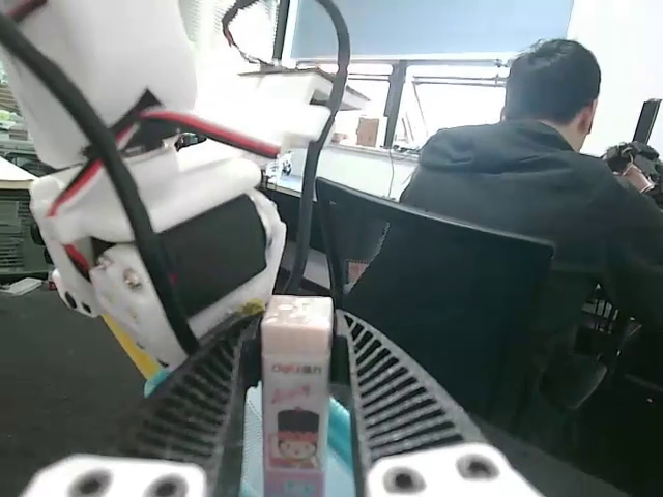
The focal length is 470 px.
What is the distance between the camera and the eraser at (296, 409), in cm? About 13.0 cm
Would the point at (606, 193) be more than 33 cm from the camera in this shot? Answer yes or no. Yes
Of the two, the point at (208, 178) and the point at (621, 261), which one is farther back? The point at (621, 261)
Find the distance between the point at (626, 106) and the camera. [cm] About 205.7 cm
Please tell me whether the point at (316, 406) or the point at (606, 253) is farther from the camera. The point at (606, 253)
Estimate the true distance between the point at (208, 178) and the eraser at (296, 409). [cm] About 7.8 cm
